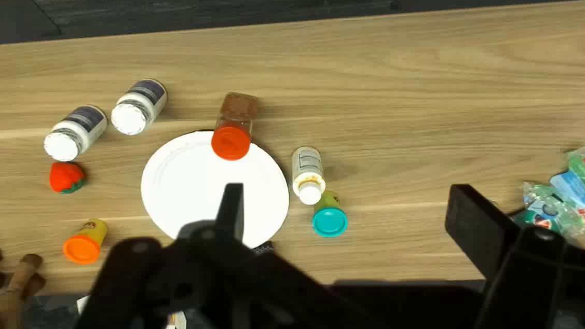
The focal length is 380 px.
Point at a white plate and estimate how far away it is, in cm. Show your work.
Location: (187, 175)
Endpoints: (142, 179), (289, 196)
Apparent size = sqrt((289 - 142)^2 + (196 - 179)^2) = 148 px
Physical size ≈ 21.5 cm
Distance = focal length * physical size / apparent size = 380 * 21.5 / 148 = 55.2 cm
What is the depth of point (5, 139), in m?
0.549
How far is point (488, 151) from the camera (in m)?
0.537
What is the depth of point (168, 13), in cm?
148.0
